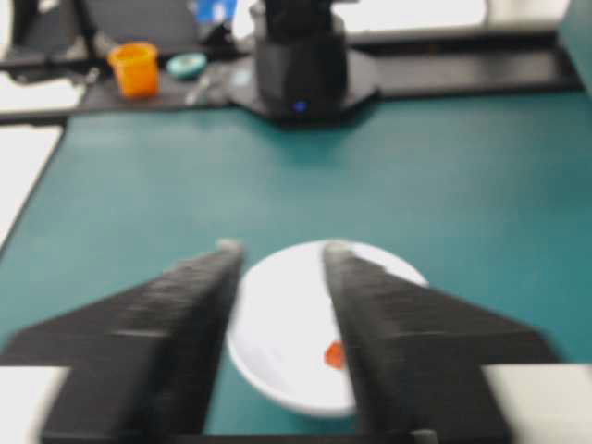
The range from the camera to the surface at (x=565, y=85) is 77 centimeters.
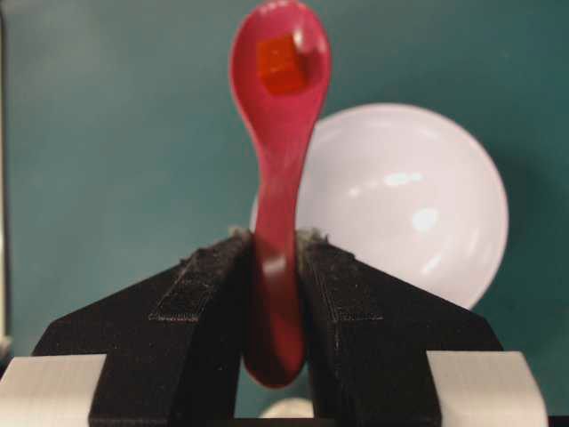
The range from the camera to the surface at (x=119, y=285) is 47 centimeters.
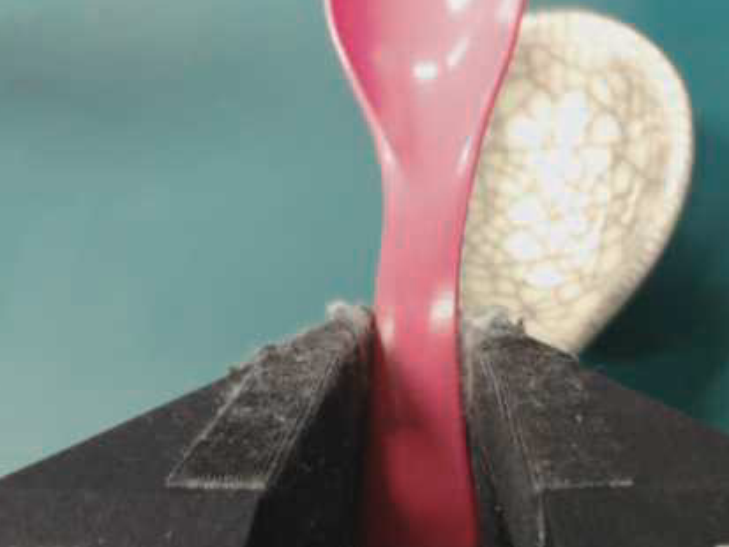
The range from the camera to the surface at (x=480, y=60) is 17 centimeters.
